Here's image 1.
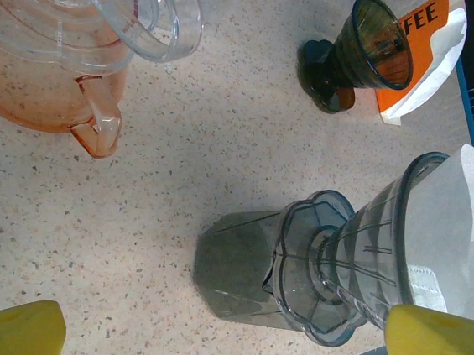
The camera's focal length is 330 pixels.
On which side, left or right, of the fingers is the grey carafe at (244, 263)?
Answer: Right.
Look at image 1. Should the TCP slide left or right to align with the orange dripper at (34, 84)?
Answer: Left.
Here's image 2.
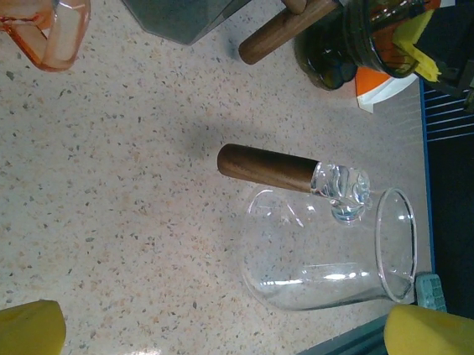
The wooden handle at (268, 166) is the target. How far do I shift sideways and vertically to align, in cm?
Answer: 2.7 cm to the right, then 0.2 cm up.
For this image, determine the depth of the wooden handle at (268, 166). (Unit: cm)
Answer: ~19.8 cm.
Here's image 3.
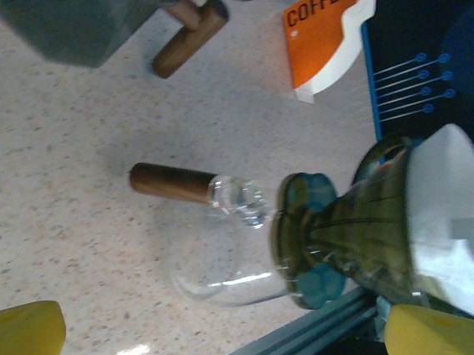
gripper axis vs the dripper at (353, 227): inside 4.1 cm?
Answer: Nope.
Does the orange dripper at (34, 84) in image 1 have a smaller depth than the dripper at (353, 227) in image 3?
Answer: Nope.
